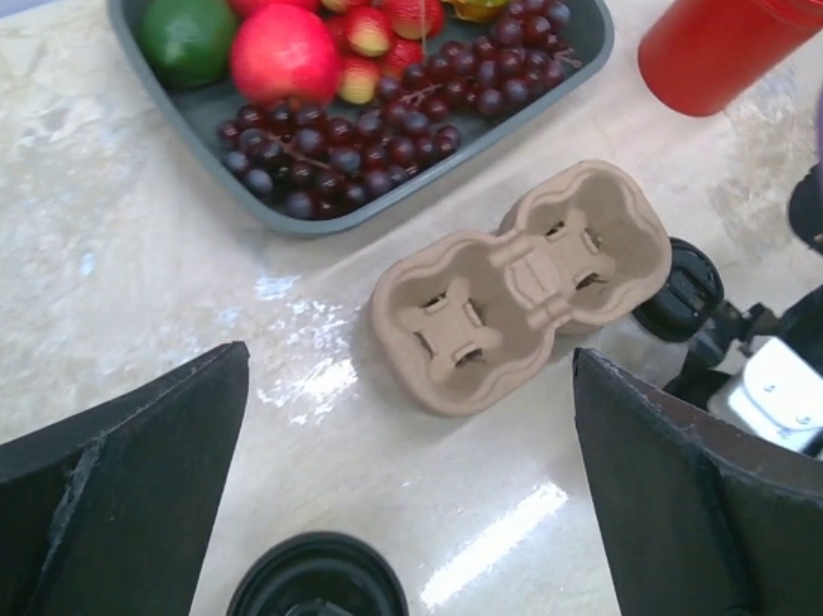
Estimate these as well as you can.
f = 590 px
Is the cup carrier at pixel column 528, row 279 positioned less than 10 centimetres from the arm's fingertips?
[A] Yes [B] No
B

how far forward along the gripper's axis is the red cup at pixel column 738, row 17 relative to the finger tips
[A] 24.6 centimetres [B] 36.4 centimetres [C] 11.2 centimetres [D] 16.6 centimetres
B

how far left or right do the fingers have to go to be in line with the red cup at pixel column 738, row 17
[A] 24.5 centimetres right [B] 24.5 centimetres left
A

